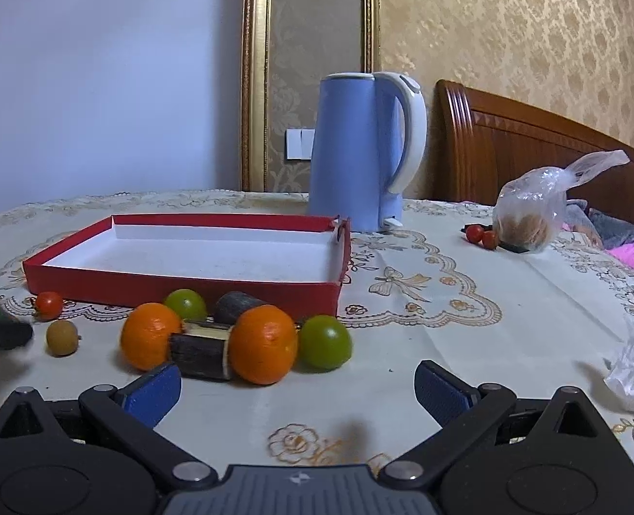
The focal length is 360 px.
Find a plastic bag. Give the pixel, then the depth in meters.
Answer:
(533, 212), 0.434 meters

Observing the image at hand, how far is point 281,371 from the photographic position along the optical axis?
19.9 cm

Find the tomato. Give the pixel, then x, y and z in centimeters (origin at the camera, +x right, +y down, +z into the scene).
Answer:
[49, 304], at (-22.7, 3.6, 24.5)

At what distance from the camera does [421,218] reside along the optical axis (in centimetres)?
61.6

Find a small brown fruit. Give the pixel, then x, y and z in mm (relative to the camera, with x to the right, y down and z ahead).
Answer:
(62, 337), at (-177, 54, 203)

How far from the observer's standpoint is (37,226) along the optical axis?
52.9cm

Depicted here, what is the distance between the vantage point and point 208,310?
0.863ft

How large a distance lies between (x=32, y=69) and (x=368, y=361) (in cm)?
134.3

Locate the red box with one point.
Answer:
(147, 289)

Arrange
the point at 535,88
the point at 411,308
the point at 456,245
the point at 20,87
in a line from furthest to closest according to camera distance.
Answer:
the point at 535,88
the point at 20,87
the point at 456,245
the point at 411,308

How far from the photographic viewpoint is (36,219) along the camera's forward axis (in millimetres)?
573

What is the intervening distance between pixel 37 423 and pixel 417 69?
1.276 m

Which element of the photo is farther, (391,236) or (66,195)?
(66,195)

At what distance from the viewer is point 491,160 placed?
1109 millimetres

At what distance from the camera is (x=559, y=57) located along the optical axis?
1154 millimetres

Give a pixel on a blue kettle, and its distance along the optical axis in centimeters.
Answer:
(363, 151), 48.8 centimeters

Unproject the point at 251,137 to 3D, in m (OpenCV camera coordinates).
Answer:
(-0.181, -0.341, 0.972)

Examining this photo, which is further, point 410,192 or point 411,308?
point 410,192

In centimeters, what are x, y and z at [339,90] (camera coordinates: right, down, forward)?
(3.3, -23.8, 47.6)

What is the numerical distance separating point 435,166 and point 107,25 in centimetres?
119.1

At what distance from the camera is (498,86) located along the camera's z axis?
1145 millimetres
